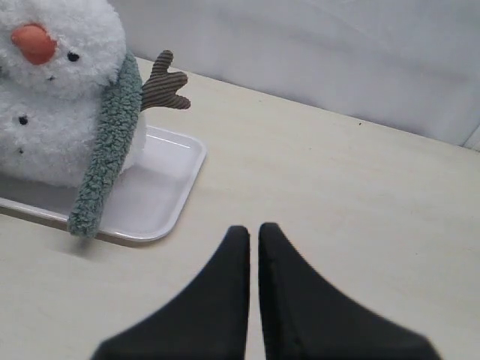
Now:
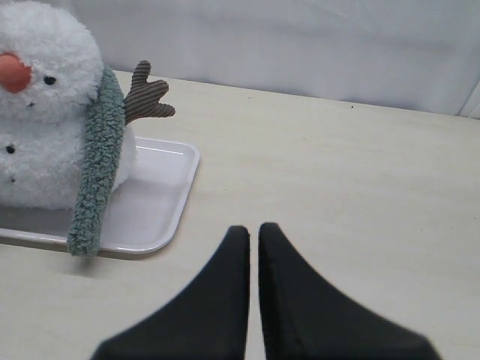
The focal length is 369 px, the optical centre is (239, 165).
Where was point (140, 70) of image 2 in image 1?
[162, 59]
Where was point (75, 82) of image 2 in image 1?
[98, 63]
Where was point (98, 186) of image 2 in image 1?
[106, 169]
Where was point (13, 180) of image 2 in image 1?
[21, 151]
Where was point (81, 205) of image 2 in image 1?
[87, 186]
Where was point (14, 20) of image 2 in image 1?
out of view
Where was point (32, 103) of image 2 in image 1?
[52, 78]
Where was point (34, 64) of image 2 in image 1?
[60, 39]
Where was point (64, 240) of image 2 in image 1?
[65, 218]
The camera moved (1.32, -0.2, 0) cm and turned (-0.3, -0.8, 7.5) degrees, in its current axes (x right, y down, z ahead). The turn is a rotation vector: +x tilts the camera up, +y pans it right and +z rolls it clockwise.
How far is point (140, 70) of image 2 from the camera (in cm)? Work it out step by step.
Match in image 1: (162, 59)
Lens distortion: small
Without the rotation = (162, 59) rotated by (0.3, 0.8, -7.5) degrees = (154, 68)
Disparity in x = 154 - 140 = 14 px
Pixels from centre = 154 - 239 = -85 px
Depth = (focal length * move right - pixels from centre * move ahead) / disparity = (369 * 1.32 - (-85) * 0) / 14 = (487.08 - 0) / 14 = 487.08 / 14 = 34.8 cm
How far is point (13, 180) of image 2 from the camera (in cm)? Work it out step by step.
Match in image 1: (21, 151)
Lens distortion: small
Without the rotation = (21, 151) rotated by (0.3, 0.8, -7.5) degrees = (28, 177)
Disparity in x = 28 - 13 = 15 px
Pixels from centre = 28 - 239 = -211 px
Depth = (focal length * move right - pixels from centre * move ahead) / disparity = (369 * 1.32 - (-211) * 0) / 15 = (487.08 - 0) / 15 = 487.08 / 15 = 32.5 cm
